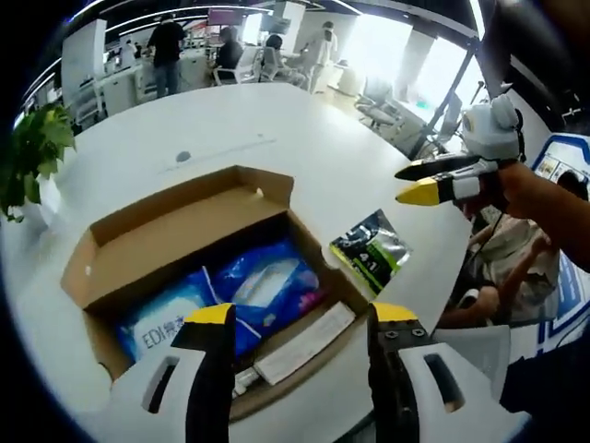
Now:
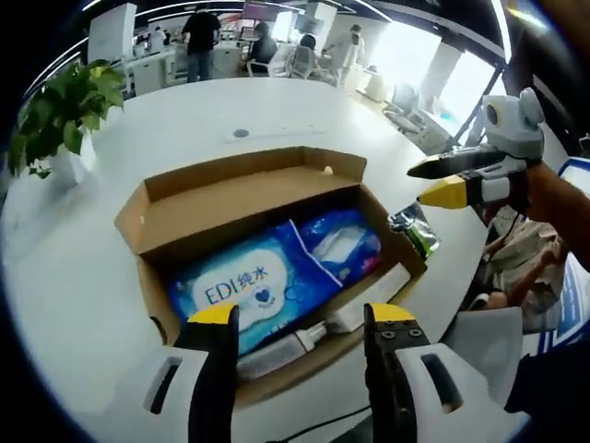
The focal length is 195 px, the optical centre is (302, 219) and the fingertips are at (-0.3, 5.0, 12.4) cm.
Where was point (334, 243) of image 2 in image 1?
[260, 283]
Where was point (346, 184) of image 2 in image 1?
[273, 211]
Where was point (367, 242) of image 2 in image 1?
[299, 279]
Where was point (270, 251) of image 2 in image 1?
[189, 299]
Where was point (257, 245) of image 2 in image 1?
[177, 293]
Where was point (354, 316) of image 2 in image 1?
[278, 367]
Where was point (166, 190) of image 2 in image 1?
[111, 233]
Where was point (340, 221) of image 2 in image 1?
[264, 259]
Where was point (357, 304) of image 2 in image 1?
[283, 353]
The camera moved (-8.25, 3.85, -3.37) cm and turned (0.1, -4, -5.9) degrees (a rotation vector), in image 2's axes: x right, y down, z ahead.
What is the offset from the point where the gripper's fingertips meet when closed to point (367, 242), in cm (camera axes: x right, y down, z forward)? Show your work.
Match in image 1: (299, 279)
Lens distortion: small
Corrected for the turn = (299, 279) rotated by (-0.1, 4, 5.9) degrees = (306, 279)
Disparity in x = 306 − 367 = -61 px
Pixels from centre = 306 − 302 = 4 px
Depth = (focal length × move right − pixels from centre × move ahead) ÷ disparity = (195 × (-8.25) − 4 × (-3.37)) ÷ (-61) = (-1608.75 − (-13.48)) ÷ (-61) = -1595.27 ÷ (-61) = 26.2 cm
Right of the camera ≈ 9.1 cm
Down from the camera ≈ 3.1 cm
From the fingertips = (right, down, depth) − fingertips = (9.1, 3.1, 26.2) − (-0.3, 5.0, 12.4) = (9.4, -1.9, 13.8) cm
Would the fingertips close on that exact spot? no
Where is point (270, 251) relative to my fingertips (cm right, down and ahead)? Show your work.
Match in image 1: (189, 299)
Lens distortion: too large to triangulate
Estimated depth ≈ 21.1 cm
Right of the camera = (x − centre x) × depth ÷ focal length = (270 − 302) × 21.1 ÷ 195 = -3.5 cm
Down from the camera = (y − centre y) × depth ÷ focal length = (251 − 219) × 21.1 ÷ 195 = 3.5 cm
From the fingertips = (right, down, depth) − fingertips = (-3.5, 3.5, 21.1) − (-0.3, 5.0, 12.4) = (-3.2, -1.5, 8.7) cm
Would the fingertips close on that exact spot? no
